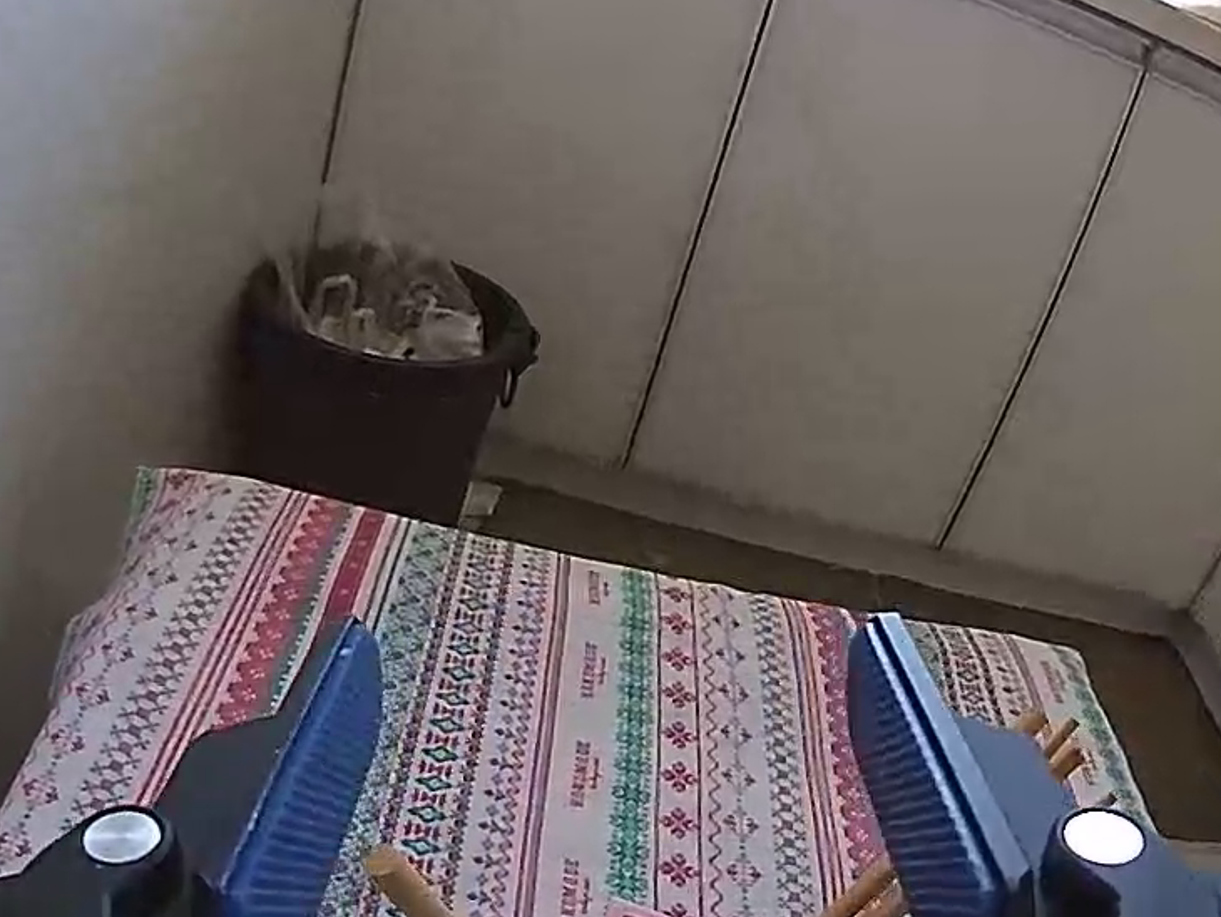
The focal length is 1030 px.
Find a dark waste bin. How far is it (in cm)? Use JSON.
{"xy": [337, 419], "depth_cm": 87.8}
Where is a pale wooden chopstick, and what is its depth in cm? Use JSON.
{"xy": [392, 872], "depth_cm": 18.3}
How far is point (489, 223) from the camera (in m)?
1.079
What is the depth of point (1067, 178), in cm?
101.6
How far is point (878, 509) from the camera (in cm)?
120.9
